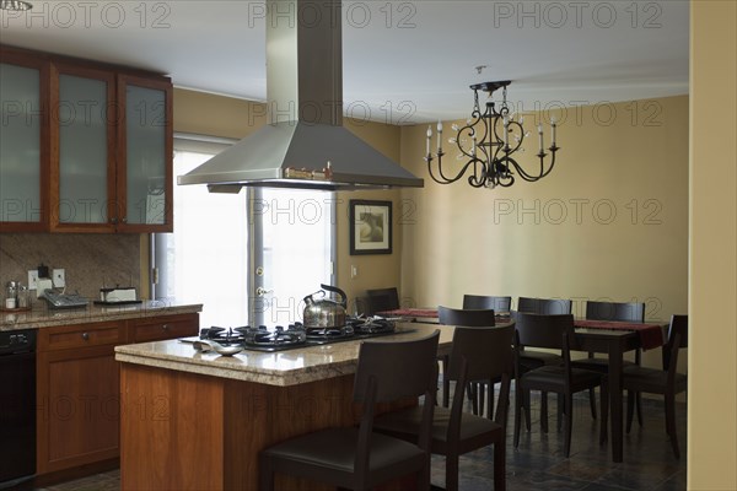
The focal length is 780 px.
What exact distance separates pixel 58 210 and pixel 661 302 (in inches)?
186

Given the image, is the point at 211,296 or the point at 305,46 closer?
the point at 305,46

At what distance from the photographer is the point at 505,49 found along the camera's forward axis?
15.9ft

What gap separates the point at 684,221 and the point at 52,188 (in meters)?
4.79

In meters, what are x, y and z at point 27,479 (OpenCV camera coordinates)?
(-1.91, 1.31, 4.38)

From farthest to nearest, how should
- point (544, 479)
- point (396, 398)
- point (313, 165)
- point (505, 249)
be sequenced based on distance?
point (505, 249)
point (544, 479)
point (313, 165)
point (396, 398)

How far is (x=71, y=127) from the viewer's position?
489 centimetres

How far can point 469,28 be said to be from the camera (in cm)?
438

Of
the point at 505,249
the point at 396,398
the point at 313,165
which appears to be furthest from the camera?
the point at 505,249

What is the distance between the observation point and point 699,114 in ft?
5.29

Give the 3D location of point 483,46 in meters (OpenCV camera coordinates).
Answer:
(0.70, -1.21, 4.76)

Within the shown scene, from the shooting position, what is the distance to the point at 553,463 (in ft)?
15.7

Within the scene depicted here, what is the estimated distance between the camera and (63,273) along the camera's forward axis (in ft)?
16.8

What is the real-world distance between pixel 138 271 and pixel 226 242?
2.93ft

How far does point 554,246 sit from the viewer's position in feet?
23.3

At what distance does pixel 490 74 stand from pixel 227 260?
2.52 metres

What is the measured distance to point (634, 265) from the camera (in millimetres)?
6656

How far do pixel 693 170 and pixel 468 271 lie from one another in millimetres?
6085

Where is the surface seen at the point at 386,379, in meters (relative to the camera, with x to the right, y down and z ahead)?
(0.06, 0.48, 2.80)

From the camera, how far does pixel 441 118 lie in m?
7.69

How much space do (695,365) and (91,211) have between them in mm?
4199

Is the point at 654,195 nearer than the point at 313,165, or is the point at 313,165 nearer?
the point at 313,165

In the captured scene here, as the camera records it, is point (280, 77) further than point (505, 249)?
No
